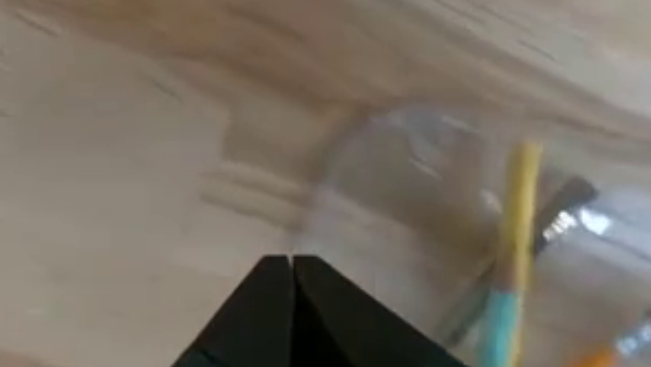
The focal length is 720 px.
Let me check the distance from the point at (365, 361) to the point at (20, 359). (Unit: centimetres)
12.4 centimeters
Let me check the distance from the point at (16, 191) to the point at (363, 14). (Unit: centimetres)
8.6 centimeters
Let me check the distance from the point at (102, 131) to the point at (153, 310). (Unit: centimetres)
4.8 centimeters
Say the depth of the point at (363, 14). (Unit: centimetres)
16.1 centimeters
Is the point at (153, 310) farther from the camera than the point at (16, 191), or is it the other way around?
the point at (153, 310)
